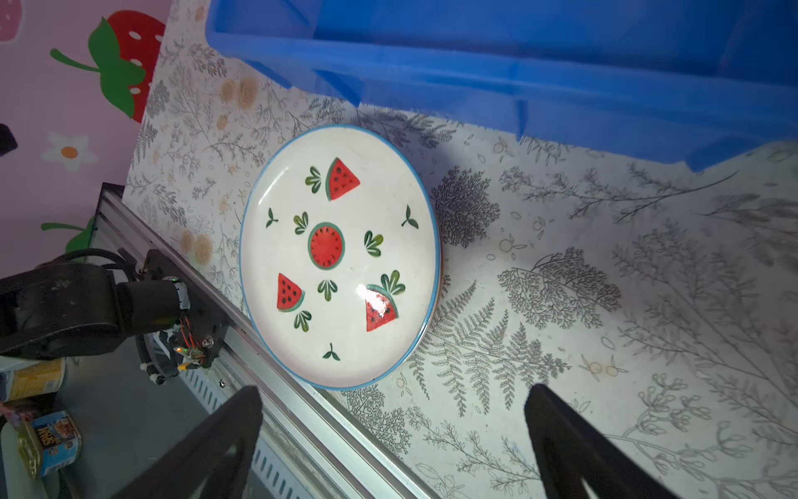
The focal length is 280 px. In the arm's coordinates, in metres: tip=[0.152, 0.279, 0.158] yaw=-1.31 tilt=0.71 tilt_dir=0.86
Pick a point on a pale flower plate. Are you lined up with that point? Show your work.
Pale flower plate: at (342, 243)
Where the gripper would land if lowered straight down: (471, 327)
Error right in the picture ≈ -0.103 m
Error up in the picture ≈ 0.066 m
Picture right, in the arm's axes = (cos(yaw), sin(yaw)) = (cos(-1.31), sin(-1.31)) = (0.258, -0.966)
Picture up, in the arm's axes = (-sin(yaw), cos(yaw)) = (0.966, 0.258)
Move = error right × picture right + error up × picture up = -0.103 × (0.258, -0.966) + 0.066 × (0.966, 0.258) = (0.037, 0.117) m
Goal = tip + move = (0.152, 0.279) + (0.037, 0.117) = (0.189, 0.396) m
Distance to move = √(0.037² + 0.117²) = 0.123 m
Lined up (within 0.02 m)? 0.123 ≥ 0.02, so no
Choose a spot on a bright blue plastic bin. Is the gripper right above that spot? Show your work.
Bright blue plastic bin: at (661, 80)
Where the gripper would land if lowered straight down: (471, 327)
Error right in the picture ≈ 0.092 m
Error up in the picture ≈ 0.107 m
Picture right, in the arm's axes = (cos(yaw), sin(yaw)) = (cos(-1.31), sin(-1.31)) = (0.258, -0.966)
Picture up, in the arm's axes = (-sin(yaw), cos(yaw)) = (0.966, 0.258)
Move = error right × picture right + error up × picture up = 0.092 × (0.258, -0.966) + 0.107 × (0.966, 0.258) = (0.127, -0.061) m
Goal = tip + move = (0.152, 0.279) + (0.127, -0.061) = (0.279, 0.218) m
Distance to move = √(0.127² + (-0.061)²) = 0.141 m
Lined up (within 0.02 m)? 0.141 ≥ 0.02, so no
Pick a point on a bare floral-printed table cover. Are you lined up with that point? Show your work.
Bare floral-printed table cover: at (621, 267)
Where the gripper would land if lowered straight down: (471, 327)
Error right in the picture ≈ 0.100 m
Error up in the picture ≈ 0.043 m
Picture right, in the arm's axes = (cos(yaw), sin(yaw)) = (cos(-1.31), sin(-1.31)) = (0.258, -0.966)
Picture up, in the arm's axes = (-sin(yaw), cos(yaw)) = (0.966, 0.258)
Move = error right × picture right + error up × picture up = 0.100 × (0.258, -0.966) + 0.043 × (0.966, 0.258) = (0.067, -0.086) m
Goal = tip + move = (0.152, 0.279) + (0.067, -0.086) = (0.219, 0.193) m
Distance to move = √(0.067² + (-0.086)²) = 0.109 m
Lined up (within 0.02 m)? 0.109 ≥ 0.02, so no
